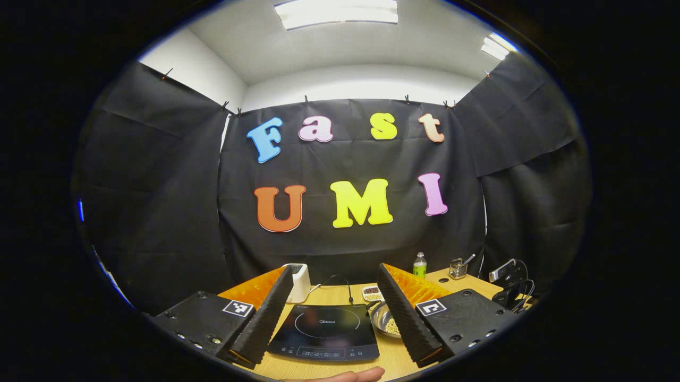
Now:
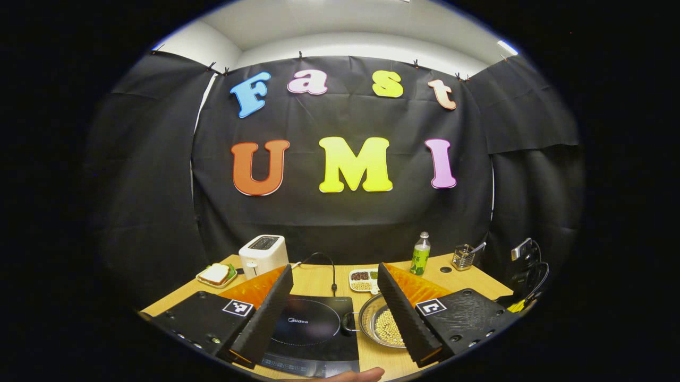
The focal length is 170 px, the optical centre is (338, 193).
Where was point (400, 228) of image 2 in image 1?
[401, 252]
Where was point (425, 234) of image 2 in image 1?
[421, 254]
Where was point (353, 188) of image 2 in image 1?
[360, 222]
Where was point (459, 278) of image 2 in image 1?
[456, 285]
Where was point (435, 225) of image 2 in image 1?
[433, 246]
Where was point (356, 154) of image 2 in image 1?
[361, 194]
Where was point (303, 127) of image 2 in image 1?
[315, 173]
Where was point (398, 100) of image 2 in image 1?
[393, 141]
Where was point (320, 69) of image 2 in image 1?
[325, 115]
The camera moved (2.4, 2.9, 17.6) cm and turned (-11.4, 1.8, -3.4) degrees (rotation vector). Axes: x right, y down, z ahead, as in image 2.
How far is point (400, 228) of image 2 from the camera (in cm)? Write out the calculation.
Match in image 1: (401, 252)
Lens distortion: too large to triangulate
Estimated depth ≈ 77.4 cm
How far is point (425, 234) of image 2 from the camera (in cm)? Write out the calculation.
Match in image 1: (421, 254)
Lens distortion: too large to triangulate
Estimated depth ≈ 51.7 cm
